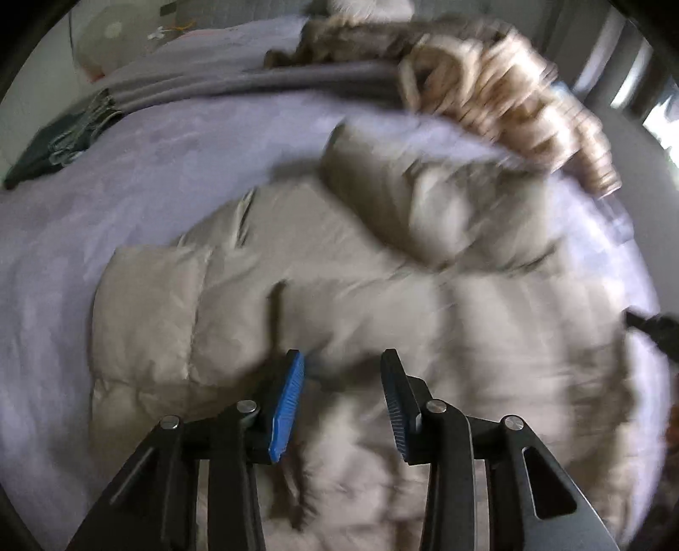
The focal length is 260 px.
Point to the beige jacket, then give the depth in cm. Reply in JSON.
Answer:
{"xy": [382, 297], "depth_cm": 14.0}

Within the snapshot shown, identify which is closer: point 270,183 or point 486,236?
point 486,236

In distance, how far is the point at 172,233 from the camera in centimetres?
18.5

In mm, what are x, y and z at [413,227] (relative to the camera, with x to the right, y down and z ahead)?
(49, -42, 171)

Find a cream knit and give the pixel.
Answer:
(509,93)

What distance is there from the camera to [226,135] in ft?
0.825

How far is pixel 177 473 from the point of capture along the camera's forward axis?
47 mm

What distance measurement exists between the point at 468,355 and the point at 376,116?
34.2 cm

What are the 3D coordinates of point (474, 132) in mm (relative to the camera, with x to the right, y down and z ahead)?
(232, -275, 354)

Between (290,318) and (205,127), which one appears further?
(205,127)

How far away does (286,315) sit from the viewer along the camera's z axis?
13.1 centimetres

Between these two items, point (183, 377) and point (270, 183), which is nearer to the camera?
point (183, 377)

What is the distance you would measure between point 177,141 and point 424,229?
30.8 cm

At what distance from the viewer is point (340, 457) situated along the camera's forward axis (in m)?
0.106

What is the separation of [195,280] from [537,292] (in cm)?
23.0

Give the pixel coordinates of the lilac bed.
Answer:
[127, 178]

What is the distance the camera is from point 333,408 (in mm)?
114

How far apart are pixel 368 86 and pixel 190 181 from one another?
335 millimetres

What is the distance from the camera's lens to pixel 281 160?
0.779 ft

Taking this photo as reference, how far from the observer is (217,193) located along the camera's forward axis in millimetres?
209
